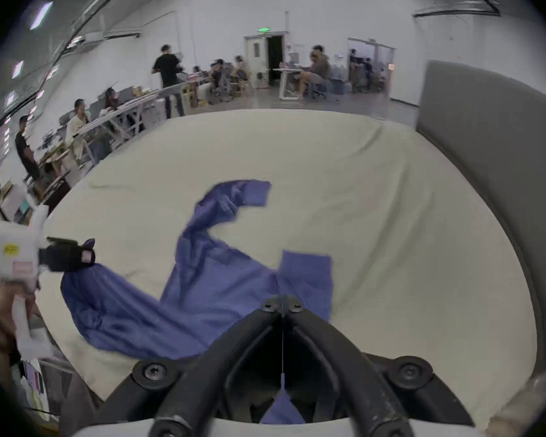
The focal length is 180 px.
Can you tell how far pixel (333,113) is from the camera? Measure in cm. The camera is 97.9 centimetres from pixel (333,113).
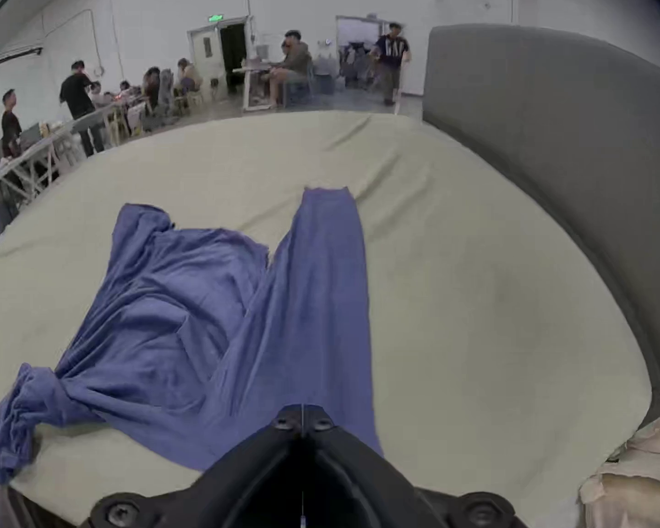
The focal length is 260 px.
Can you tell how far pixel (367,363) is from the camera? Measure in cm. The camera is 24.3 centimetres from pixel (367,363).
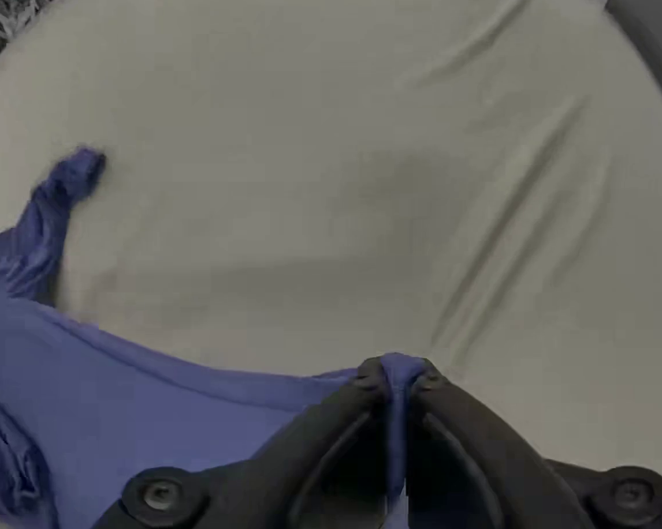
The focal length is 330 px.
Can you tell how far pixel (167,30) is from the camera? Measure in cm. The camera is 46.8 centimetres from pixel (167,30).
